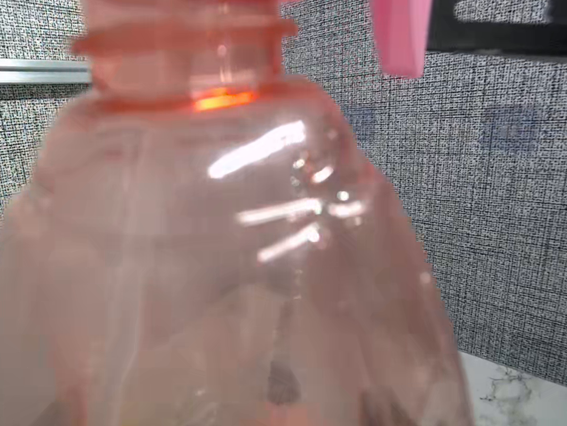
Along the camera's viewing axis, the spot at pixel (489, 121) is 60.5 cm out.
Between the spot at pixel (452, 316) and the spot at pixel (524, 109), the one lying at greater depth is the spot at pixel (452, 316).
In the comparison between the spot at pixel (533, 148) and the spot at pixel (26, 151), the closer to the camera is the spot at pixel (26, 151).
From the viewpoint of this photo, the spot at pixel (485, 419) is 52.4 cm away.
